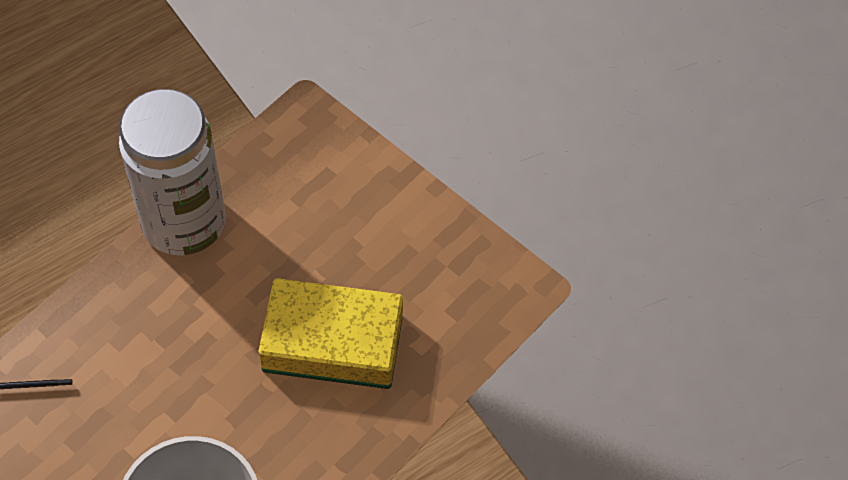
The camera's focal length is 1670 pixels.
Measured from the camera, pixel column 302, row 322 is 116.6 cm away.
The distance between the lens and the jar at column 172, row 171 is 112.7 cm.
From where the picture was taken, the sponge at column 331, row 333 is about 116.2 cm away.
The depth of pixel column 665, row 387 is 203.8 cm.
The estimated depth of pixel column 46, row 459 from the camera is 114.9 cm.
